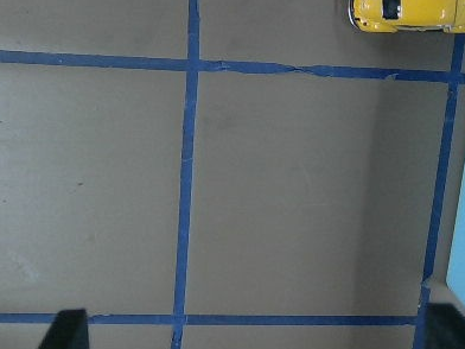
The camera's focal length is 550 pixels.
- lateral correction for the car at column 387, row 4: 5.2 in right.
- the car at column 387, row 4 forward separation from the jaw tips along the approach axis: 12.1 in.
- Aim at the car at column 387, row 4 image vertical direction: Up.
